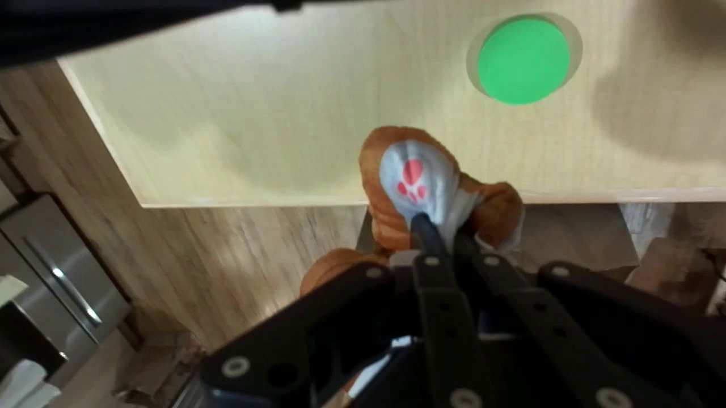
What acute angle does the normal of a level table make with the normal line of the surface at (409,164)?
42°.
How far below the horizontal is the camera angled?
51°.
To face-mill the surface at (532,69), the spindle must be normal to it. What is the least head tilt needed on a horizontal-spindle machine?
84°.
